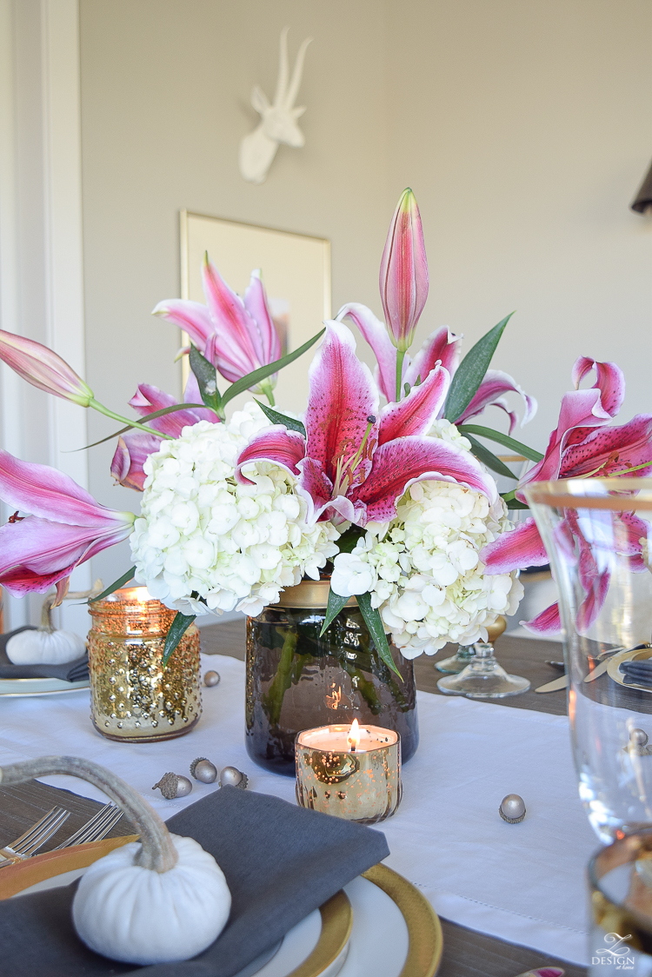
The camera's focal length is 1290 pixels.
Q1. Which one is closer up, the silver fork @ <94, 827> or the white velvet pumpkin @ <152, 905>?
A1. white velvet pumpkin

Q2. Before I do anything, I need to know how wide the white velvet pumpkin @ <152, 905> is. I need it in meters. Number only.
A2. 0.078

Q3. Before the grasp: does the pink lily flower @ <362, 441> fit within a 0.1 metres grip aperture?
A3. Nope.

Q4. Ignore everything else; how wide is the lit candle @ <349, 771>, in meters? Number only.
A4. 0.071

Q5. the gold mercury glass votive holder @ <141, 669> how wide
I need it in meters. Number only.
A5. 0.086

